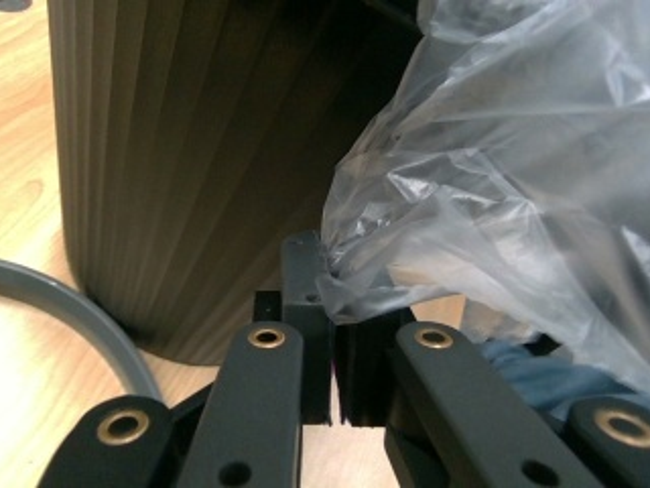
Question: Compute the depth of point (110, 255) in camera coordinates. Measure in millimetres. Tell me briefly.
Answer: Point (110, 255) is at a depth of 204 mm.

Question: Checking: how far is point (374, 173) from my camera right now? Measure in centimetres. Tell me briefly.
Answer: Point (374, 173) has a depth from the camera of 9.1 cm.

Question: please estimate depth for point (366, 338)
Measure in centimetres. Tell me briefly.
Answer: The distance between the lens and point (366, 338) is 8.2 cm.

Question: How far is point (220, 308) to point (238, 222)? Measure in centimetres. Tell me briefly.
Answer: Between point (220, 308) and point (238, 222), the distance is 6.7 cm.

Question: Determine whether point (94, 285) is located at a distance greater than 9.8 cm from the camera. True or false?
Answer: true

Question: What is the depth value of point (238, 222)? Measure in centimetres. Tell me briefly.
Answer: The range from the camera to point (238, 222) is 14.8 cm.

